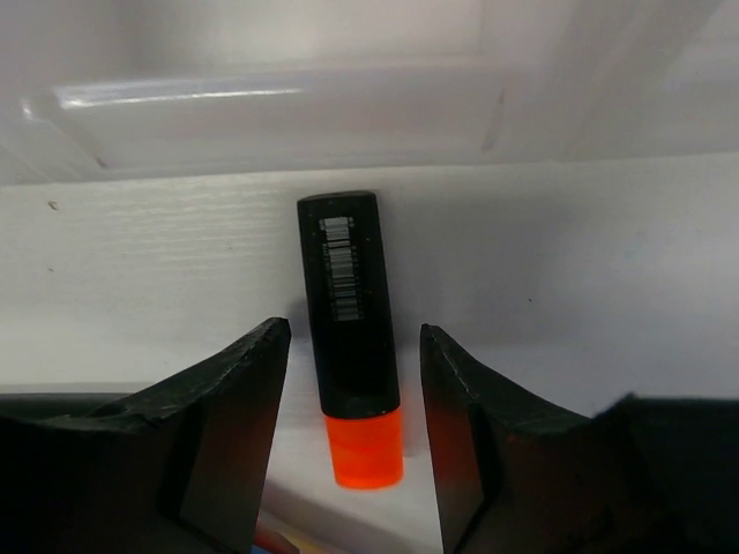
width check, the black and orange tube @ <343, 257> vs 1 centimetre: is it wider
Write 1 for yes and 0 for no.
1
